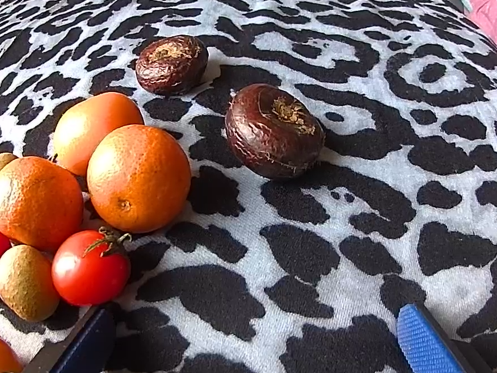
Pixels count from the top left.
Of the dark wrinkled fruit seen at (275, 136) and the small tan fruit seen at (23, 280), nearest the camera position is the small tan fruit.
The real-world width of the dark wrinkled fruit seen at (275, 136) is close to 0.041m.
